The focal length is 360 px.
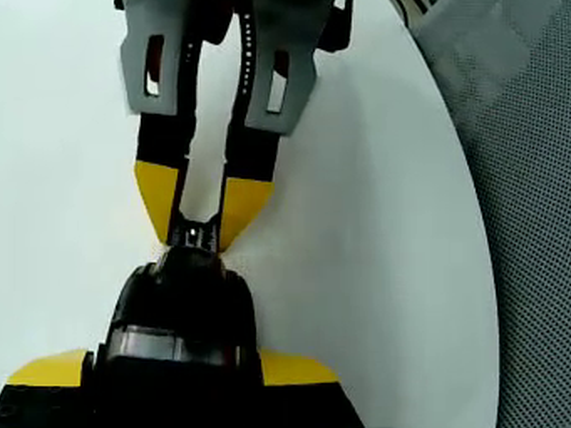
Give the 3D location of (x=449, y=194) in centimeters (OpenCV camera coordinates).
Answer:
(12.7, -1.2, 25.2)

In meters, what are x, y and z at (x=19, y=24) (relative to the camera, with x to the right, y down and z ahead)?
(-0.245, -0.184, 0.234)

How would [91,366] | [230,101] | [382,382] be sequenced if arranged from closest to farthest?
1. [91,366]
2. [382,382]
3. [230,101]

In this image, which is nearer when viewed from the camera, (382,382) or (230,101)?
(382,382)

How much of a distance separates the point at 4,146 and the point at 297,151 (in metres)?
0.20

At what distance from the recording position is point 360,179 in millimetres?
235

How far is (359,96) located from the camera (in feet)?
0.90

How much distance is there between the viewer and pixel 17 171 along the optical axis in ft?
0.58

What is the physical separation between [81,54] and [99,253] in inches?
6.87

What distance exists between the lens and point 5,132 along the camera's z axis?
0.606 ft

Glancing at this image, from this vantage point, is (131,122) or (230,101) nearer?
(131,122)

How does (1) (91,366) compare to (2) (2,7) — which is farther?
(2) (2,7)

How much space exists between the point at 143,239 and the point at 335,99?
0.578 ft

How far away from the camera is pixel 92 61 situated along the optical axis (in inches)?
9.04

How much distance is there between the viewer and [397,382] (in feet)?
0.60

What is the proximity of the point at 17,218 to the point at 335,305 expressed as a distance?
19.0cm

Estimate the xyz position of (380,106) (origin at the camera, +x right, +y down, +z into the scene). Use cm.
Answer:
(8.1, -8.4, 27.5)

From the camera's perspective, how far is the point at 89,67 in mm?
226

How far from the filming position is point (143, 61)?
134mm

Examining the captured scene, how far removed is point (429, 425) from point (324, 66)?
27.4cm

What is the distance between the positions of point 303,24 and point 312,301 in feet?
0.45

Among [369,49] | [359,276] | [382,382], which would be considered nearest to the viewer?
[382,382]

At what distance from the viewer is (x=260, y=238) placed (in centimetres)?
19.9
